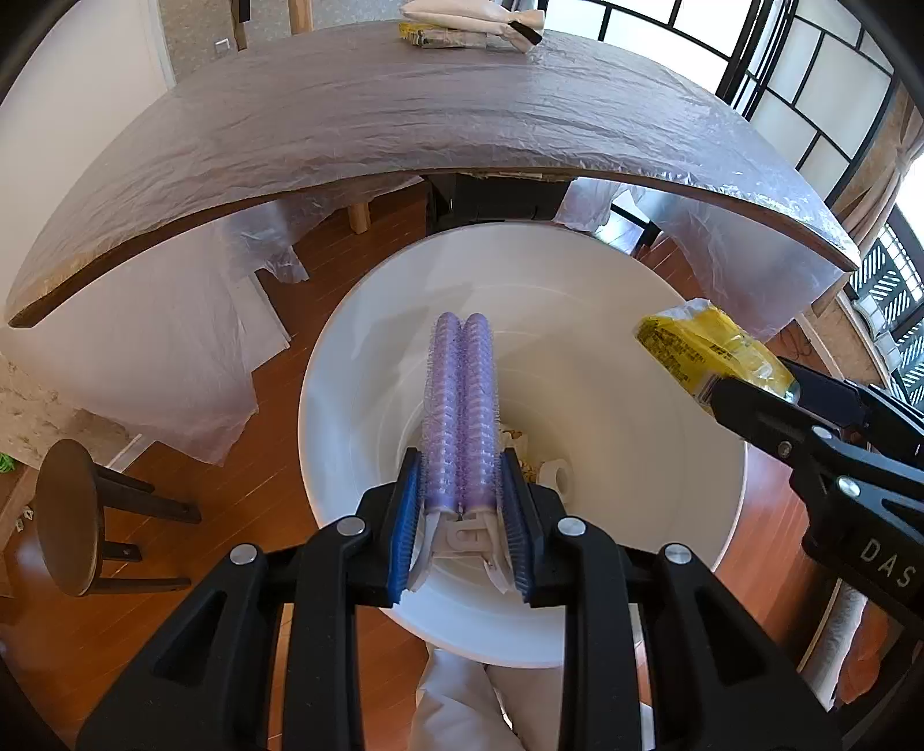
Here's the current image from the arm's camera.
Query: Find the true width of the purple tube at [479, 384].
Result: Approx. 0.012m.
